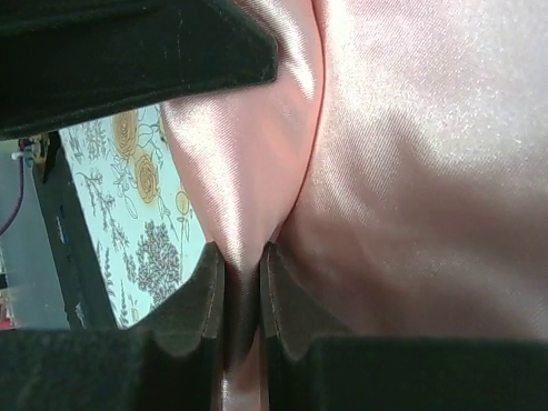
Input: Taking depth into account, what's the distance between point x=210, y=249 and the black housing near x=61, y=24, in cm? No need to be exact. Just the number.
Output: 7
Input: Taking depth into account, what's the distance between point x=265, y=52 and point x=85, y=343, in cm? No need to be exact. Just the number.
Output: 10
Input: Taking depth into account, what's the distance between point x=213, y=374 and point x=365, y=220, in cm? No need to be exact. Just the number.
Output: 7
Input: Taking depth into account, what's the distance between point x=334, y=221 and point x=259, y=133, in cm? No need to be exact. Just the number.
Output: 3
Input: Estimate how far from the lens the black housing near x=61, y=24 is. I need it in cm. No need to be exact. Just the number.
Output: 10
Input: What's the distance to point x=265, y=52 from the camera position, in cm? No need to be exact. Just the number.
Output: 11
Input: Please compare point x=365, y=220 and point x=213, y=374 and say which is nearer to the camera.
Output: point x=213, y=374
